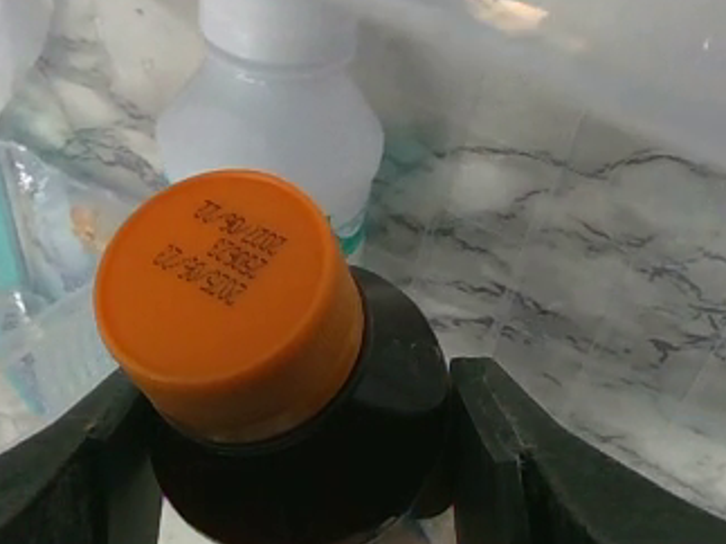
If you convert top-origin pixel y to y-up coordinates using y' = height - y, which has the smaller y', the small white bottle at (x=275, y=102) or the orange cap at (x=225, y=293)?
The orange cap

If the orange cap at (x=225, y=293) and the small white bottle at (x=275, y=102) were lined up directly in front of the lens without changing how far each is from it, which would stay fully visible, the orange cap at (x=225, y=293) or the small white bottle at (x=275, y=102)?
The orange cap

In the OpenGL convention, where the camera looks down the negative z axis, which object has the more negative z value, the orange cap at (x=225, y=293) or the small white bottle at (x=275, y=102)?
The small white bottle

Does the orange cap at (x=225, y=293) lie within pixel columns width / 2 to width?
No

